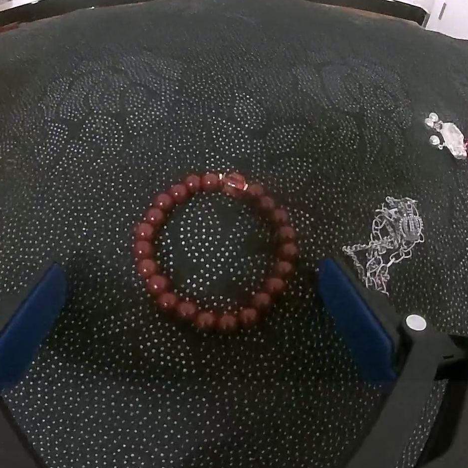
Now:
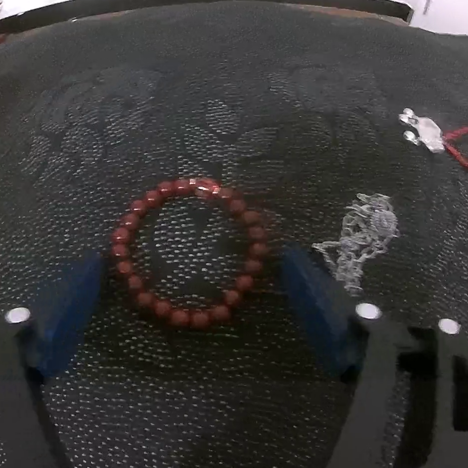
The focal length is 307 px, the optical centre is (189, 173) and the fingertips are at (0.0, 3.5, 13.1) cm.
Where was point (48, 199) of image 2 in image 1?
[66, 190]
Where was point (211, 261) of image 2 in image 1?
[239, 261]
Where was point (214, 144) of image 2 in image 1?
[242, 139]
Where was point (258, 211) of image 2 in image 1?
[288, 211]
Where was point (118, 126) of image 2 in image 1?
[142, 116]
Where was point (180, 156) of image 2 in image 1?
[207, 149]
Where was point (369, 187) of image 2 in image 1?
[396, 190]
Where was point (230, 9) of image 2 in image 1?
[247, 4]
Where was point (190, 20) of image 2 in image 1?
[208, 13]
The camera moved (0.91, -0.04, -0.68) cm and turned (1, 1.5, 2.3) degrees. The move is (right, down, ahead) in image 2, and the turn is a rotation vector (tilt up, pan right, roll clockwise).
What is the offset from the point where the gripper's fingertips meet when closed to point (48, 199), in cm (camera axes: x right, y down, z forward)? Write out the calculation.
Match in image 1: (66, 190)
Lens distortion: too large to triangulate
Depth by eye ≈ 14.3 cm
Right of the camera ≈ -7.1 cm
Down from the camera ≈ 1.3 cm
From the fingertips = (right, down, depth) - fingertips = (-7.1, 1.3, 14.3) - (0.0, 3.5, 13.1) = (-7.1, -2.2, 1.2) cm
Would closing now pinch that exact spot? no
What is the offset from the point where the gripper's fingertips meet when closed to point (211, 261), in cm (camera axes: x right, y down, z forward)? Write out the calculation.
Match in image 1: (239, 261)
Lens distortion: small
With the camera's turn undone = (239, 261) rotated by (-1, -1.5, -2.3) degrees = (235, 265)
Shift in x = 235 - 211 = 24 px
Pixels from centre = 235 - 189 = 46 px
Depth = (focal length × move right - pixels from centre × move ahead) / shift = (307 × 0.91 - 46 × (-0.68)) / 24 = (279.37 - (-31.28)) / 24 = 310.65 / 24 = 12.9 cm
Right of the camera = (x - centre x) × depth / focal length = (211 - 189) × 12.9 / 307 = 0.9 cm
Down from the camera = (y - centre y) × depth / focal length = (261 - 173) × 12.9 / 307 = 3.7 cm
From the fingertips = (right, down, depth) - fingertips = (0.9, 3.7, 12.9) - (0.0, 3.5, 13.1) = (0.9, 0.2, -0.2) cm
Would closing now pinch that exact spot? yes
